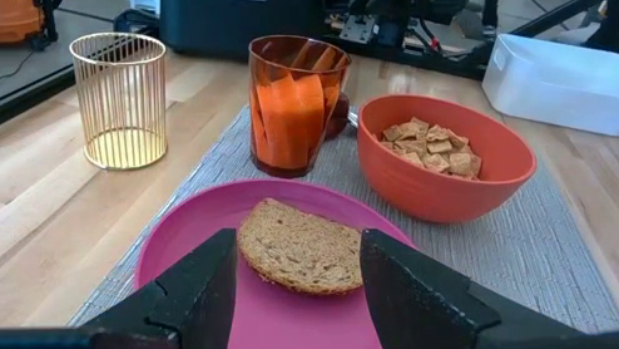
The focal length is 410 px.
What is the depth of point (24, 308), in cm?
24.7
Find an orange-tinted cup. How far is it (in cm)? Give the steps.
Pixel: (293, 103)
Opposite edges: (249, 106), (336, 106)
Span in pixels = 336 - 249 = 87 px
Physical span ~ 7.5 cm
Depth = focal length * physical span / span in pixels = 410 * 7.5 / 87 = 35.3 cm
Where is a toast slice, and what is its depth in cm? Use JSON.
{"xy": [300, 246], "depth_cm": 28.4}
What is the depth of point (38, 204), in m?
0.32
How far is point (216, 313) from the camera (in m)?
0.08
